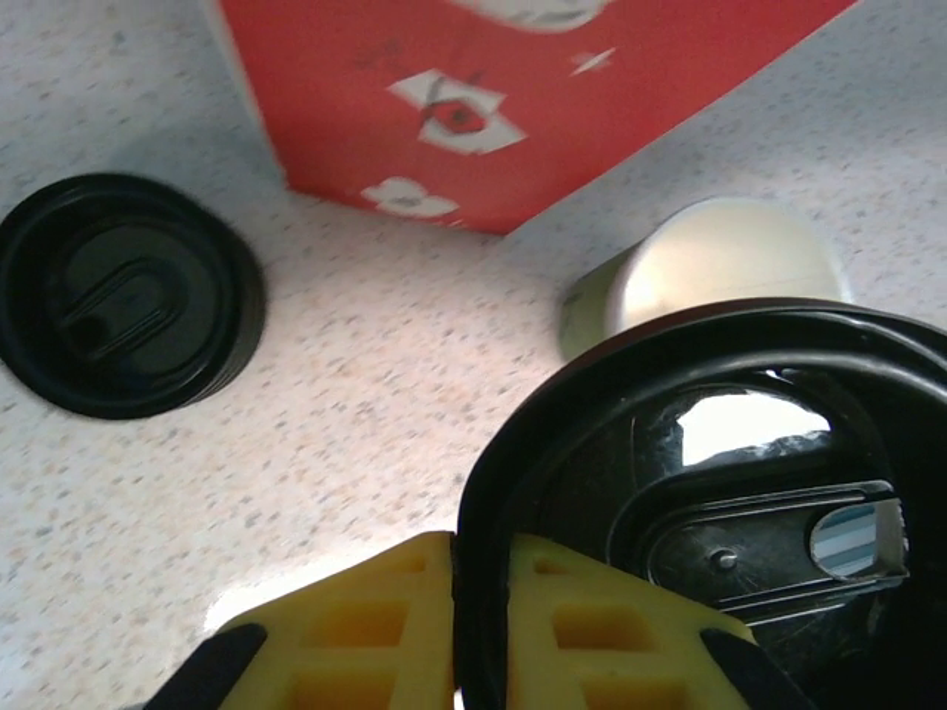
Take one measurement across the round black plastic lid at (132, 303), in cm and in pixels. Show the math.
Real size ≈ 8.7 cm
Edge pixels: (132, 176), (132, 417)
Size in the image = 417 - 176 = 241 px
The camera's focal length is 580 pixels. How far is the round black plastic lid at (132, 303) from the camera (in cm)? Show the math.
Distance = focal length · real size / size in the image = 580 · 8.7 / 241 = 20.9 cm
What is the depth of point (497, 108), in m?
0.15
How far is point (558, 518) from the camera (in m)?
0.10
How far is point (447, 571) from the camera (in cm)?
7.6
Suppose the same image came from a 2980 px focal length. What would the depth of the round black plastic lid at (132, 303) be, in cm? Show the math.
Distance = focal length · real size / size in the image = 2980 · 8.7 / 241 = 107.6 cm
